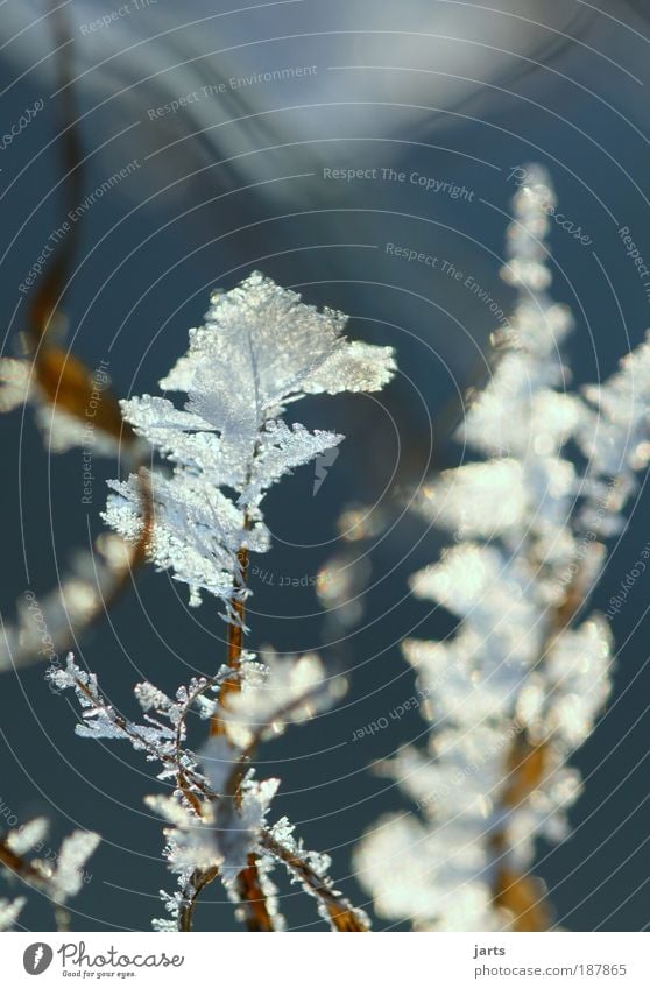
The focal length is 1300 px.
How much distance separates the camera from the ice crystal @ (238, 426) in inches? Answer in JSON. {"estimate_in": 4.2}
